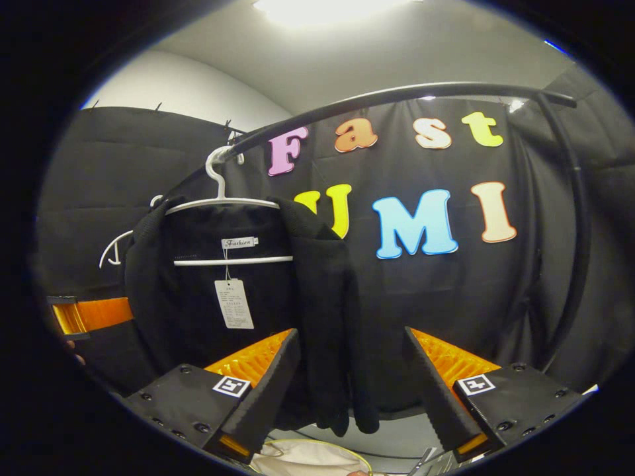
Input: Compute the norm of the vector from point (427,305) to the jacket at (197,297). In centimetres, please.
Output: roughly 82.1 centimetres
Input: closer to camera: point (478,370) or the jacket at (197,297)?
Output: point (478,370)
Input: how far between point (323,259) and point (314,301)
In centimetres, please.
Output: roughly 6.8 centimetres
